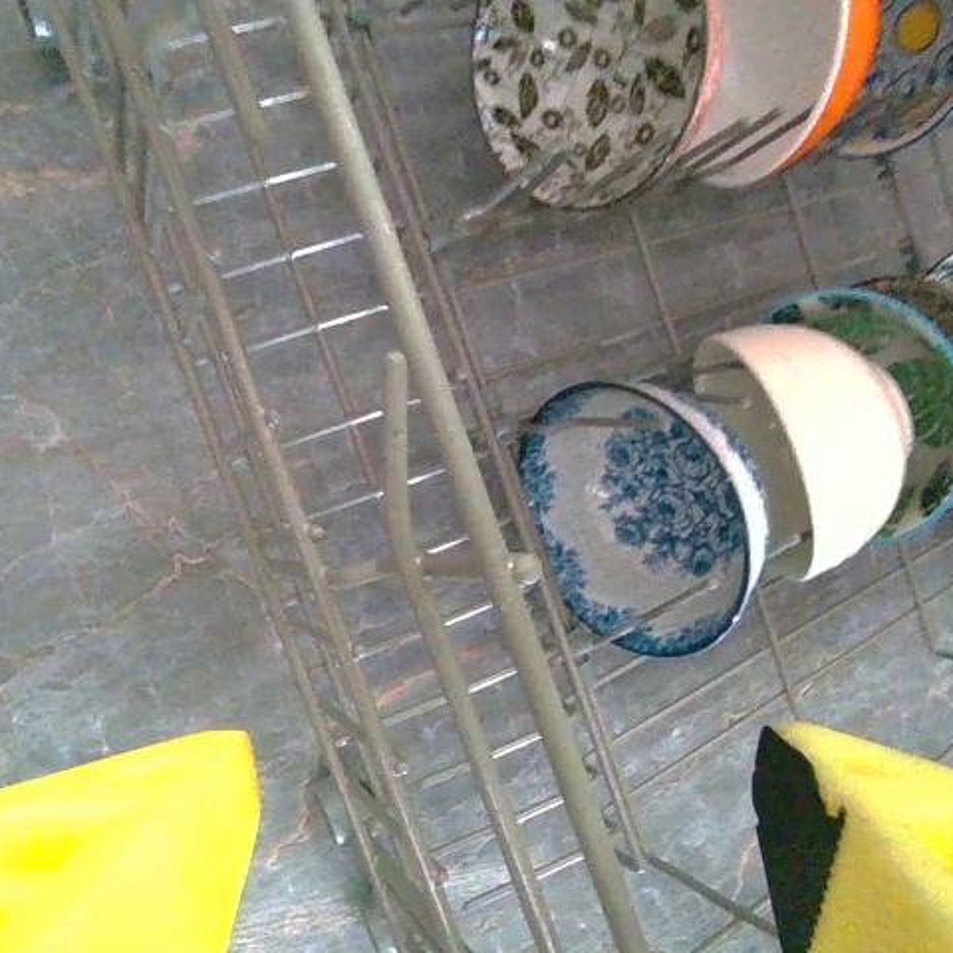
Which horizontal direction in the frame leads the orange bowl @ (815, 70) to the leaf-patterned bowl @ (582, 90)? Answer in JSON.
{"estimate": "left"}
Which way along the left-right axis of the frame is the blue-white bowl @ (640, 519) from the hand? Answer in JSON.
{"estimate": "right"}
To reach the blue-white bowl @ (640, 519), which vertical direction in the picture must the leaf-patterned bowl @ (582, 90) travel? Answer in JSON.
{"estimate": "down"}
which way vertically in the image should the gripper go to back away from the orange bowl @ (815, 70), down or up? Answer in JSON.
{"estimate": "down"}
